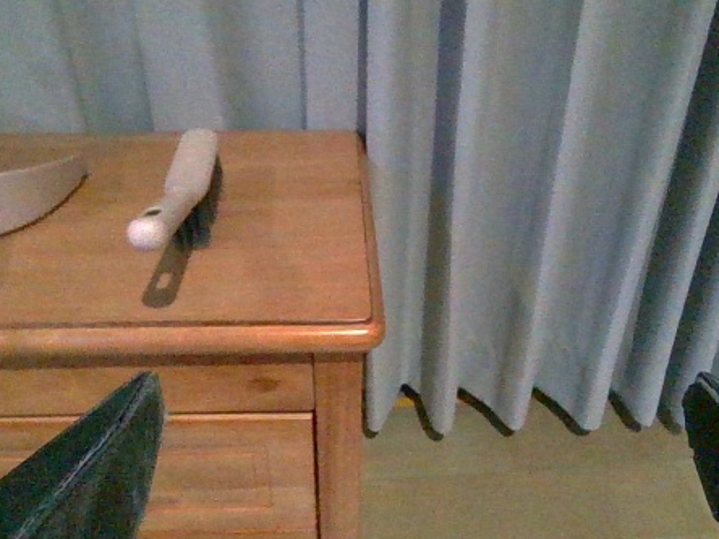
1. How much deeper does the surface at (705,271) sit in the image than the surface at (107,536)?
822 mm.
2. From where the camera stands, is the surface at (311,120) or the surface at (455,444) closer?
The surface at (311,120).
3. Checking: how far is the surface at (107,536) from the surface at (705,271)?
976 mm.
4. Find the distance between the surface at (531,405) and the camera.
1090 mm.
